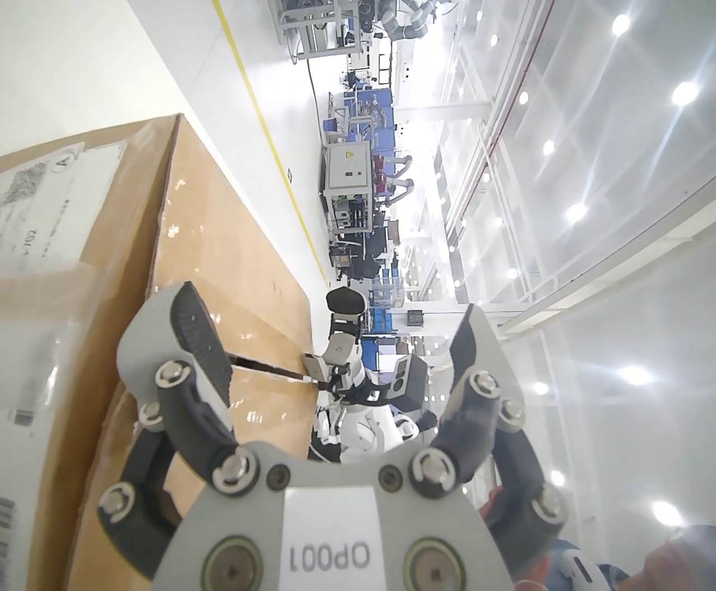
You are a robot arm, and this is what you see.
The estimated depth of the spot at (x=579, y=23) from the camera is 10.3 ft.
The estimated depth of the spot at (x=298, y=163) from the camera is 10.6 ft.
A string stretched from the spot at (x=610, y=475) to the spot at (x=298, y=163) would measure 17.8 ft.
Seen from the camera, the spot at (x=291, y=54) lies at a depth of 9.5 ft.
